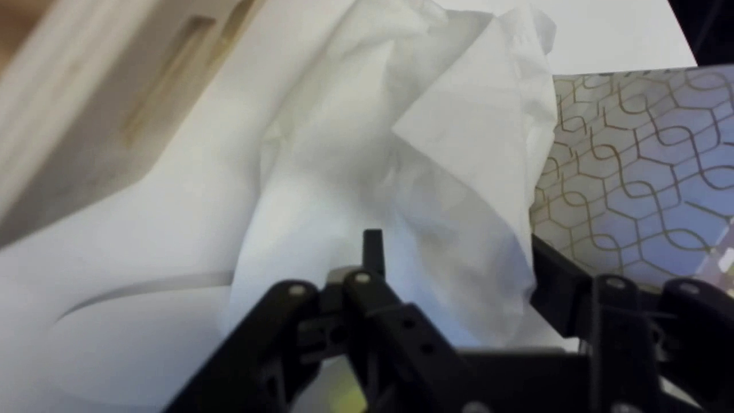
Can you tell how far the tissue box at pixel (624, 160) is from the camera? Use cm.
The distance from the camera to the tissue box at pixel (624, 160) is 16.1 centimeters.

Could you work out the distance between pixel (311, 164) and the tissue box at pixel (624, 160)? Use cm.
Pixel (311, 164) and the tissue box at pixel (624, 160) are 12.5 centimeters apart.

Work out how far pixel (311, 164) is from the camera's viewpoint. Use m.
From where the picture was taken, pixel (311, 164) is about 0.184 meters away.

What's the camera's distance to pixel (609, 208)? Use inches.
Pixel (609, 208) lies at roughly 6.2 inches from the camera.

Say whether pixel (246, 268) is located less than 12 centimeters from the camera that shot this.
No.

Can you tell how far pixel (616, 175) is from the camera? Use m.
The camera sees pixel (616, 175) at a depth of 0.161 meters.

